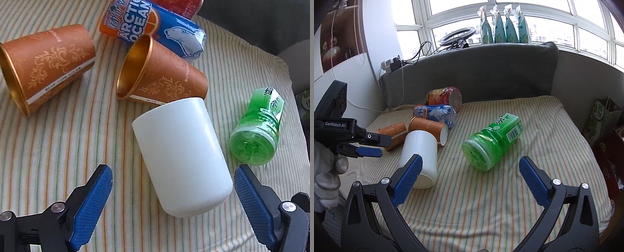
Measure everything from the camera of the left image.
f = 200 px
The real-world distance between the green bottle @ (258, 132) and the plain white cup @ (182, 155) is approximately 115 millimetres.
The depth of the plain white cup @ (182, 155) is 149 millimetres.
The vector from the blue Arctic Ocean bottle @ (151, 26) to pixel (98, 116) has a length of 111 millimetres.
